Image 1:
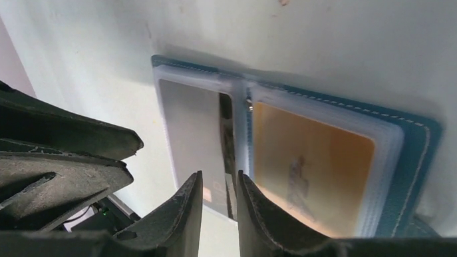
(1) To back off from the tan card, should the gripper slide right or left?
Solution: left
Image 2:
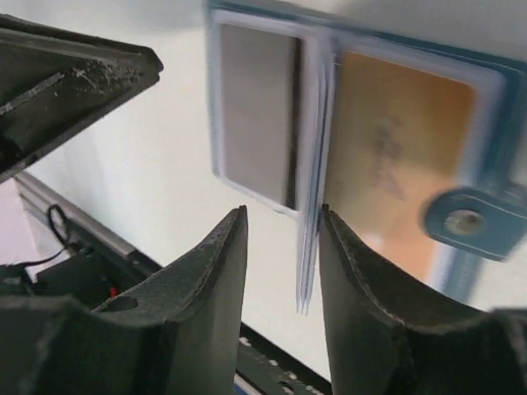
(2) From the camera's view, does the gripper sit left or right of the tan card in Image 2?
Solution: left
